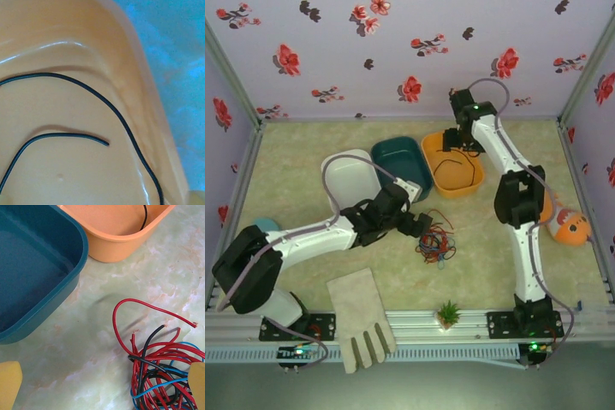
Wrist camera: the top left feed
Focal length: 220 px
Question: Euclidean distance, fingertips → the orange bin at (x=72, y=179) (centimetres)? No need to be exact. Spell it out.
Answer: nine centimetres

